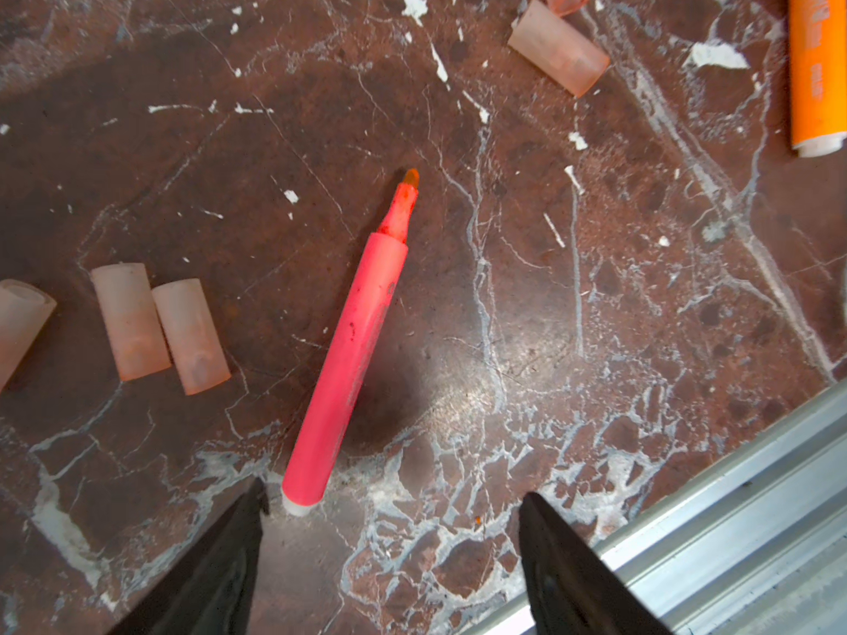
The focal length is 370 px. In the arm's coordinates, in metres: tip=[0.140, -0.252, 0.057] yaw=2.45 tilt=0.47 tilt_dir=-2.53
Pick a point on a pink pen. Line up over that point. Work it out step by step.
Pink pen: pixel (316, 448)
Where the gripper would land: (368, 440)
Gap right in the picture ≈ -0.020 m
Gap up in the picture ≈ 0.003 m
Picture right, in the arm's axes = (cos(yaw), sin(yaw)) = (cos(2.45), sin(2.45)) = (-0.770, 0.638)
Picture up, in the arm's axes = (-sin(yaw), cos(yaw)) = (-0.638, -0.770)
Move = gap right × picture right + gap up × picture up = -0.020 × (-0.770, 0.638) + 0.003 × (-0.638, -0.770) = (0.013, -0.015) m
Goal = tip + move = (0.140, -0.252) + (0.013, -0.015) = (0.153, -0.267) m
Distance to move = √(0.013² + (-0.015)²) = 0.01985 m
Lined up already (within 0.02 m)? 0.01985 < 0.02, so yes
